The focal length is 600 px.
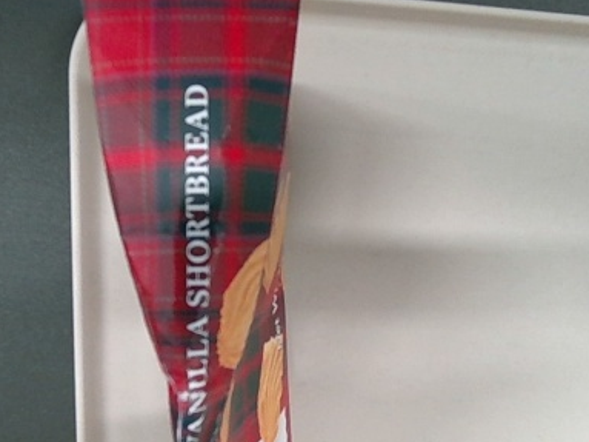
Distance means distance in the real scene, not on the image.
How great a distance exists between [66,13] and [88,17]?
13.1 cm

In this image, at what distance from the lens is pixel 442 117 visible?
0.841 ft

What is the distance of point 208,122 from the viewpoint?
0.353ft

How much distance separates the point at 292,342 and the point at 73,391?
9.1cm

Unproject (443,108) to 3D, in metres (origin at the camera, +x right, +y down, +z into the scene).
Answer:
(0.061, -0.046, 0.256)

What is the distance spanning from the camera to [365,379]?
10.00 inches

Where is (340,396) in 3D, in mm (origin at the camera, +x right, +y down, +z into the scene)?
(20, 76, 252)

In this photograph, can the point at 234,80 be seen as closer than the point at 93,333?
Yes

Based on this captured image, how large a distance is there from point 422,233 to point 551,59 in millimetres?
91

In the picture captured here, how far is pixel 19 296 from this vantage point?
221mm

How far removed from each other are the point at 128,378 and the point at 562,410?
199 millimetres

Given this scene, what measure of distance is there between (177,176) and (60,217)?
134 mm

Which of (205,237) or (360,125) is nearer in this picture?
(205,237)

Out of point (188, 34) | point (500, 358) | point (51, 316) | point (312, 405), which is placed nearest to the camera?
point (188, 34)

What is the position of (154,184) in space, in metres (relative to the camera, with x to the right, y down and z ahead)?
(-0.025, -0.006, 0.107)

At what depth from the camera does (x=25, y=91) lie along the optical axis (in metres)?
0.219

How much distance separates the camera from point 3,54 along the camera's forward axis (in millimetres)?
217

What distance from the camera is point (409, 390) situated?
0.850ft

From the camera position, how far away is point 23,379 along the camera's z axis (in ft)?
0.728

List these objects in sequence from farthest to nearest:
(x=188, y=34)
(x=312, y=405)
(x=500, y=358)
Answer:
(x=500, y=358), (x=312, y=405), (x=188, y=34)

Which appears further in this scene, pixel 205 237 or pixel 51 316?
pixel 51 316

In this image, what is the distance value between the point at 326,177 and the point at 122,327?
0.101m

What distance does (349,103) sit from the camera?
0.247m
